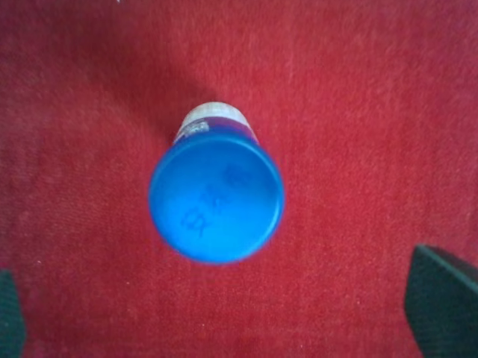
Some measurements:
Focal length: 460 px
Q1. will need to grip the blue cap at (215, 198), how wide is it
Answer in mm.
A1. roughly 49 millimeters

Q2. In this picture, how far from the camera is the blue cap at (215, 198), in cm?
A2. The blue cap at (215, 198) sits about 16.6 centimeters away.

